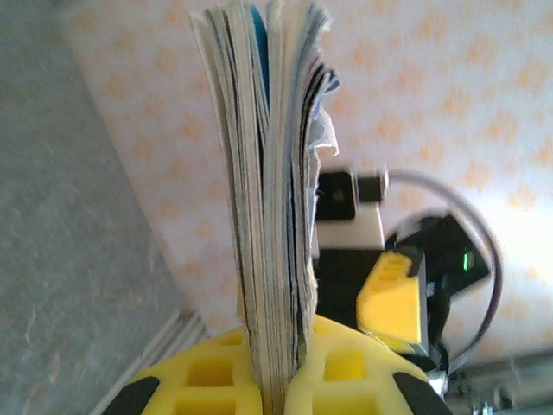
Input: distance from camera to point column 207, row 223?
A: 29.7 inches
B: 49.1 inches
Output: A
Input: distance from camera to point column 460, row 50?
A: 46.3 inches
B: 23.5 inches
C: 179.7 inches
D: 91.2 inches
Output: B
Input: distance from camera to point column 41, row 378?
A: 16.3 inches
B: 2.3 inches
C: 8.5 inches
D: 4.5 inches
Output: A
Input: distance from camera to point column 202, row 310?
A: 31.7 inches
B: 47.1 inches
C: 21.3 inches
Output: A
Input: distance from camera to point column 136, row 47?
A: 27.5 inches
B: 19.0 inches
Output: A
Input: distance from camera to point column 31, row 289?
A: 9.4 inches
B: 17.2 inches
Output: B
